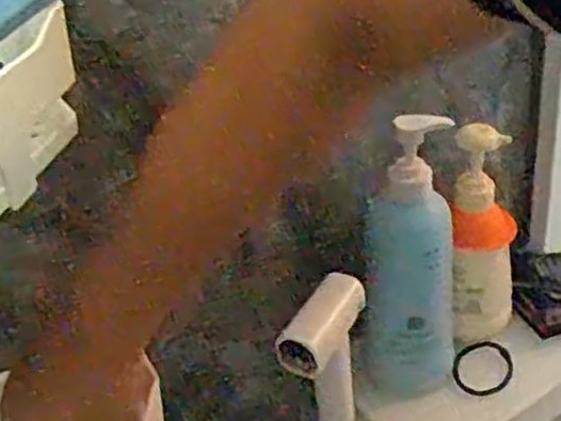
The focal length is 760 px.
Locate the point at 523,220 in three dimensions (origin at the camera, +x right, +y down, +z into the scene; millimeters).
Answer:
(241, 9, 748)

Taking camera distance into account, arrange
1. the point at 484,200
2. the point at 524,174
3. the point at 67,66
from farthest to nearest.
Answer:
the point at 524,174, the point at 484,200, the point at 67,66

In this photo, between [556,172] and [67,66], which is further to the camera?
[556,172]

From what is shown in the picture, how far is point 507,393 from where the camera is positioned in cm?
62.2

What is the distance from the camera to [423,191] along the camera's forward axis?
1.811 feet

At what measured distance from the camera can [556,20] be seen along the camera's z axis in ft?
0.990

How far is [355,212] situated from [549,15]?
26.0 centimetres

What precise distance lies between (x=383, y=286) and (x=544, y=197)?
263 mm

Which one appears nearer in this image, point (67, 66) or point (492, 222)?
point (67, 66)

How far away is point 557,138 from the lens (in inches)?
28.11

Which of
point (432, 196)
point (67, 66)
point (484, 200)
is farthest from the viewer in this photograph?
point (484, 200)

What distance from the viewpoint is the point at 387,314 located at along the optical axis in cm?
57.9

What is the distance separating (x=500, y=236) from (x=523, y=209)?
0.412 ft

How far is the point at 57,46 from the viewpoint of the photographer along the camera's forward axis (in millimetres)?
354

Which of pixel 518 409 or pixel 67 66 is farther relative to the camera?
pixel 518 409

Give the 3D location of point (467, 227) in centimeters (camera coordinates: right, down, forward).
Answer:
(15.4, 1.4, 62.3)

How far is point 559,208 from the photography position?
2.467 ft

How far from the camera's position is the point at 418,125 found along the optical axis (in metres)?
0.528

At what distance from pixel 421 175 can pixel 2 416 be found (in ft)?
1.054

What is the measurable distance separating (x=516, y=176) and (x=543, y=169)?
0.098 ft

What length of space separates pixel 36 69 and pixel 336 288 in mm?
274

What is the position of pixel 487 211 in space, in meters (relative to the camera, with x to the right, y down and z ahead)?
(0.171, 0.001, 0.621)

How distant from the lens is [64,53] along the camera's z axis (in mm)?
360
